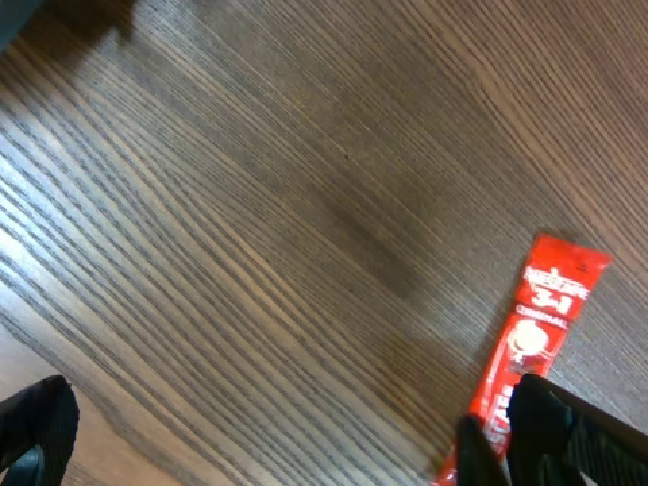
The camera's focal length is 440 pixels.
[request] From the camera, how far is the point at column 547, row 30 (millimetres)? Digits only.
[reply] 203
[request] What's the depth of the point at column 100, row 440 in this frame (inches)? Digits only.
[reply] 8.8
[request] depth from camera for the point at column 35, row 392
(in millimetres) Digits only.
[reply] 79
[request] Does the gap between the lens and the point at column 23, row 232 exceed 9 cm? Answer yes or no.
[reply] yes
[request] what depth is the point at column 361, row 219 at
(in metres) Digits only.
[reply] 0.213
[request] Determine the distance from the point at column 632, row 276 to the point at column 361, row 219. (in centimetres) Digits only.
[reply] 14.9
